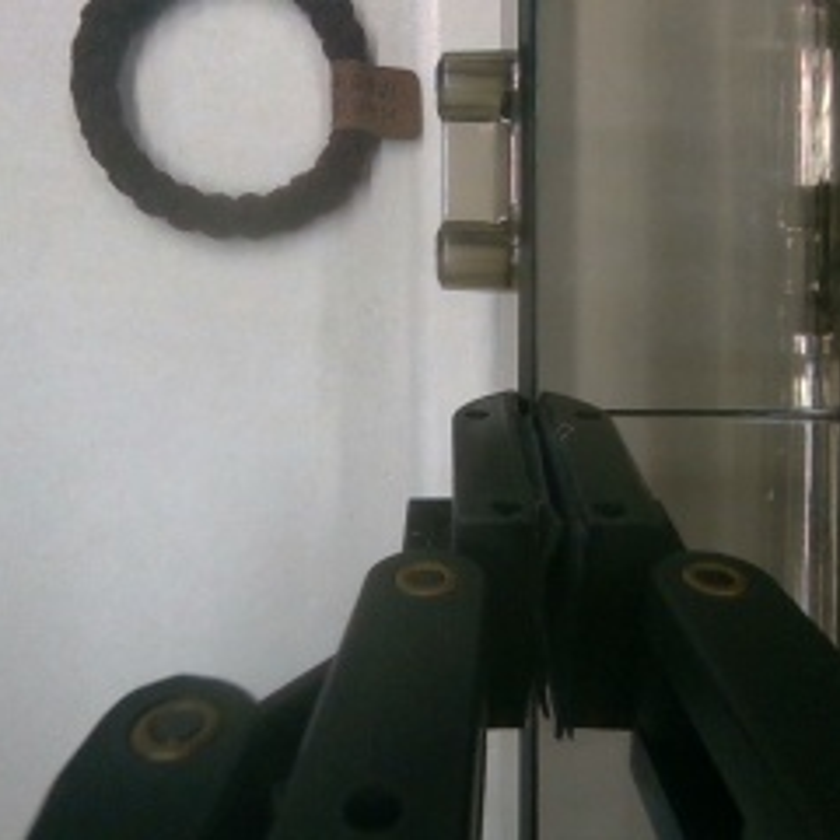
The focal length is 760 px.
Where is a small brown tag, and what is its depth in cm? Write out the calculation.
Position in the image: (376, 92)
Edges: (334, 99), (418, 99)
Apparent size = 418 - 334 = 84 px
Physical size ≈ 1.7 cm
Depth = focal length * physical size / apparent size = 760 * 1.7 / 84 = 15.4 cm
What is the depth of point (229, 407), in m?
0.151
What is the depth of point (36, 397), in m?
0.147
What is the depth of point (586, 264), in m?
0.160
